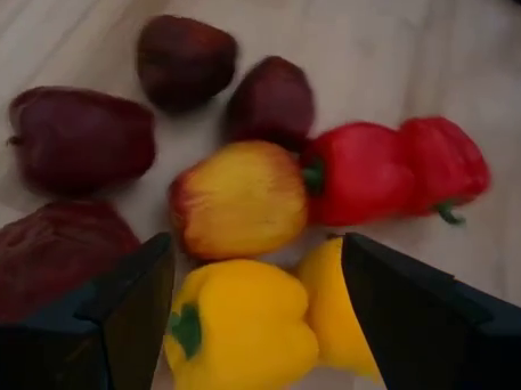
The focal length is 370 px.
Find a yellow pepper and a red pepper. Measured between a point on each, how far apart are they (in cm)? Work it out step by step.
Yellow pepper: pixel (241, 344), depth ≈ 18.3 cm
Red pepper: pixel (357, 172), depth ≈ 24.0 cm
Offset in the image plane ≈ 11.7 cm
Depth offset = 24.0 - 18.3 = 5.7 cm
Distance = √(offset in the image plane² + depth offset²) = √(11.7² + 5.7²) = 13.0 cm
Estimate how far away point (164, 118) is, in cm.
28.3
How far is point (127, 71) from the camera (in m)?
0.29
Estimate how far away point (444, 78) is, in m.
0.41
